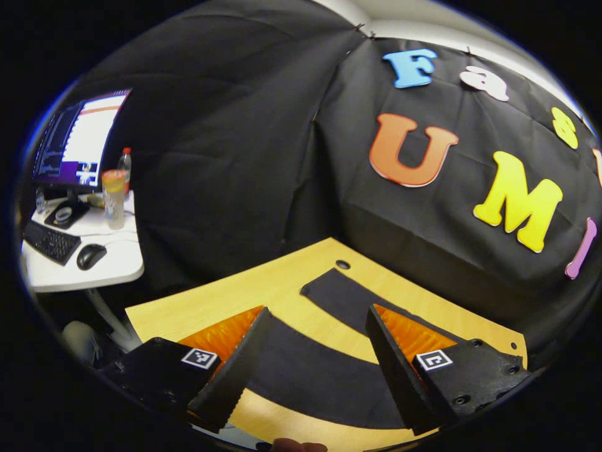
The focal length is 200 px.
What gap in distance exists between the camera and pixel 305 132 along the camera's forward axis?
0.783 metres

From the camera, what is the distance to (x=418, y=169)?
0.573 meters

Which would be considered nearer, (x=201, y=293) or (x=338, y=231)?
(x=201, y=293)

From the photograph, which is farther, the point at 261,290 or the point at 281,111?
the point at 281,111

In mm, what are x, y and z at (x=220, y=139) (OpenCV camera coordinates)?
(-326, -384, 678)

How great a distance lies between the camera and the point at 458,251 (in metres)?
0.508

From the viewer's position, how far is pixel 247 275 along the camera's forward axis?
43.7 centimetres

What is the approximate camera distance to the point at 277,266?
50.6 centimetres

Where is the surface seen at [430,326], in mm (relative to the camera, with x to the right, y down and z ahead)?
(330, 302, 381)

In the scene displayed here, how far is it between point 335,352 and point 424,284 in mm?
500

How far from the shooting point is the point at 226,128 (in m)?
0.667

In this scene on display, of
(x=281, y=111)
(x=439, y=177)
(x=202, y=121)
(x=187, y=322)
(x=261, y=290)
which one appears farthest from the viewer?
(x=281, y=111)

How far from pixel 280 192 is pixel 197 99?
1.923 feet

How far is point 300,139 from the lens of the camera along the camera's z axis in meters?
0.791

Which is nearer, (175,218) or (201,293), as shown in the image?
(201,293)

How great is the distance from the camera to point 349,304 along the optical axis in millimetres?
418

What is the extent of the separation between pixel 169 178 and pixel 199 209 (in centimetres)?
20.0

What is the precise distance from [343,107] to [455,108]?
45.8 cm

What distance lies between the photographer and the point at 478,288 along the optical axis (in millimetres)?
461

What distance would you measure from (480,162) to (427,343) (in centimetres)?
69.8

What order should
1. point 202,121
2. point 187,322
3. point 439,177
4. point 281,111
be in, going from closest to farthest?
point 187,322, point 439,177, point 202,121, point 281,111

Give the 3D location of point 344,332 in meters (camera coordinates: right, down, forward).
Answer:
(0.079, 0.235, 0.333)

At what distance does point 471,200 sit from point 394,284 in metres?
0.412
